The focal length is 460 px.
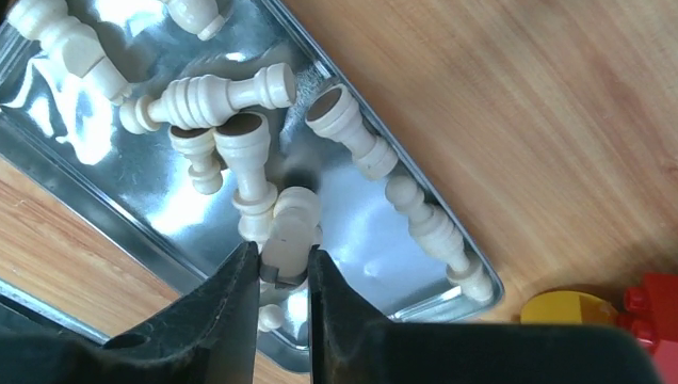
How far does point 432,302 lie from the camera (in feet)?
0.686

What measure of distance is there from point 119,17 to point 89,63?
0.018 m

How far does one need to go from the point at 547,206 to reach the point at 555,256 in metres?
0.027

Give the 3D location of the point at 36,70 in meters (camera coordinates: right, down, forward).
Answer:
(-0.105, -0.042, 0.151)

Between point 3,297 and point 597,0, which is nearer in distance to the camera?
point 597,0

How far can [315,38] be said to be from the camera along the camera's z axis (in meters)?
0.143

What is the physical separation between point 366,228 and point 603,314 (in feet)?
0.327

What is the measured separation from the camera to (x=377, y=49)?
144 mm

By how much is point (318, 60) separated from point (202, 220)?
0.086 m

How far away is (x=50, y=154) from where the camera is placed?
17.3cm

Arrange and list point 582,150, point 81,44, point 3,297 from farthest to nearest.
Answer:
point 3,297 > point 582,150 > point 81,44

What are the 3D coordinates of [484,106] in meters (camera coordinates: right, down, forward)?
(0.047, -0.028, 0.153)

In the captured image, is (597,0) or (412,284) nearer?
(597,0)

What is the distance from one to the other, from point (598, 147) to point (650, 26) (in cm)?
4.0

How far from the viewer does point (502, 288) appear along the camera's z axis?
0.605ft

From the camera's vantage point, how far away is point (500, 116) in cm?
15.5

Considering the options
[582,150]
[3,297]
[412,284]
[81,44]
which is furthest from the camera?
[3,297]

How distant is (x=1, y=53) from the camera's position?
0.140m

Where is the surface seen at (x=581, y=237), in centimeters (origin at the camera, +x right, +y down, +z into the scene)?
(9.3, 1.8, 18.4)

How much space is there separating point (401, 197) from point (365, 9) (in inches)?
2.44

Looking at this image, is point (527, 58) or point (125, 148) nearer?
point (527, 58)

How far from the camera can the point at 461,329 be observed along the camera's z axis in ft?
0.115

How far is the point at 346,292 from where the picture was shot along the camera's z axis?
0.333 ft
